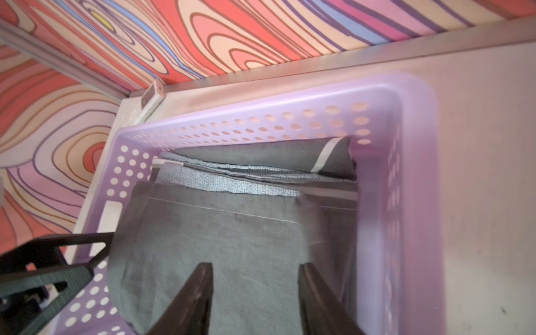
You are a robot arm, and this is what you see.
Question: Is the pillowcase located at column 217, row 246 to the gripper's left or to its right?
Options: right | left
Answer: left

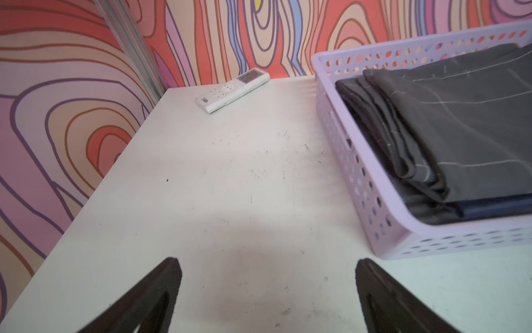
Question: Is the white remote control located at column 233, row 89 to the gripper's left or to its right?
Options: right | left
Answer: left

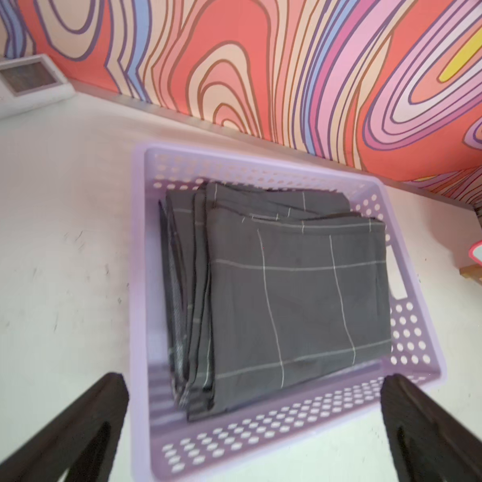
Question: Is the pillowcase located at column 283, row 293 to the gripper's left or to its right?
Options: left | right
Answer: right

